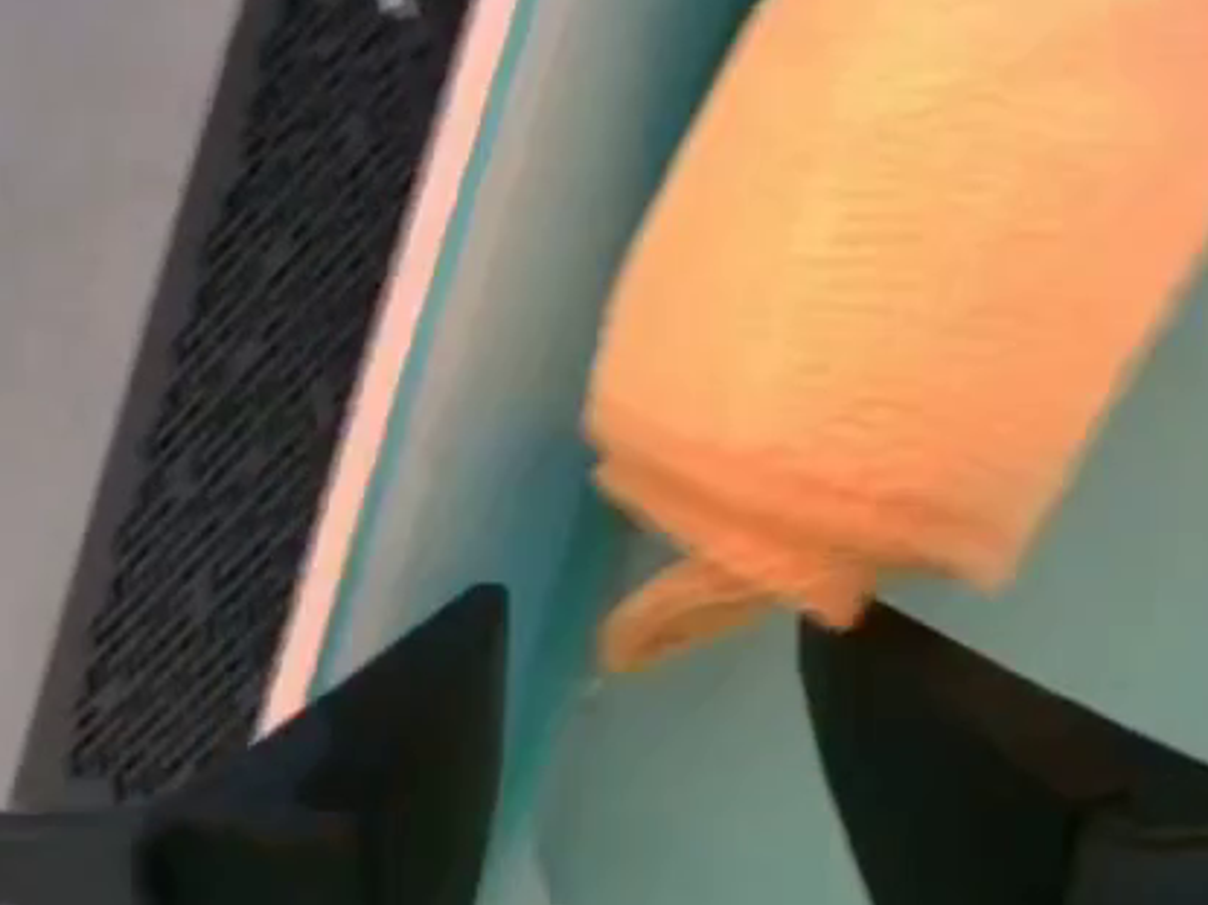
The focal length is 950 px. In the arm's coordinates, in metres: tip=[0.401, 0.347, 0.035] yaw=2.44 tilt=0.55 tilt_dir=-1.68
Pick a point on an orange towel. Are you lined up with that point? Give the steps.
Orange towel: pixel (1005, 91)
Where the gripper would land: (645, 623)
Gap right in the picture ~ 0.037 m
Gap up in the picture ~ 0.049 m
Picture right, in the arm's axes = (cos(yaw), sin(yaw)) = (cos(2.44), sin(2.44)) = (-0.764, 0.645)
Picture up, in the arm's axes = (-sin(yaw), cos(yaw)) = (-0.645, -0.764)
Move = gap right * picture right + gap up * picture up = 0.037 * (-0.764, 0.645) + 0.049 * (-0.645, -0.764) = (-0.060, -0.014) m
New position = tip + move = (0.401, 0.347) + (-0.060, -0.014) = (0.341, 0.333) m
Distance to move = sqrt((-0.060)**2 + (-0.014)**2) = 0.062 m
Lined up (within 0.02 m)? 0.062 >= 0.02, so no
